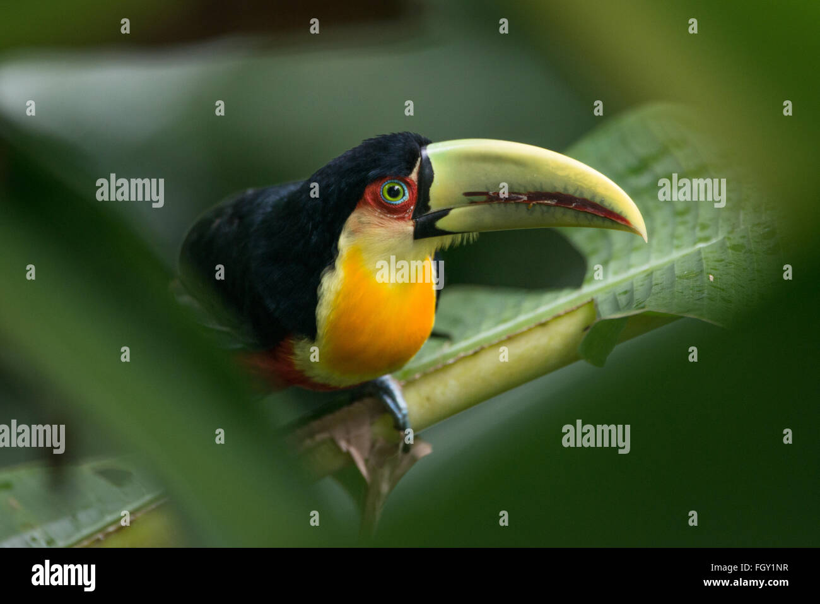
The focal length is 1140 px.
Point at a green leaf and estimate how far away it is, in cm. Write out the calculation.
Pixel: (637, 269)
Endpoints: (398, 374), (752, 183)
Span in pixels = sqrt((752 - 398)**2 + (374 - 183)**2) = 402 px
True span ~ 16.0 cm
Depth = focal length * true span / span in pixels = 1140 * 16.0 / 402 = 45.4 cm
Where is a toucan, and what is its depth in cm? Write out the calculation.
Pixel: (359, 227)
Endpoints: (208, 316), (589, 168)
Span in pixels = sqrt((589 - 208)**2 + (316 - 168)**2) = 409 px
True span ~ 18.3 cm
Depth = focal length * true span / span in pixels = 1140 * 18.3 / 409 = 51.0 cm
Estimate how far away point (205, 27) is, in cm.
53.9
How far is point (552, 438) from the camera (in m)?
0.353
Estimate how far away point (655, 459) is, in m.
0.360
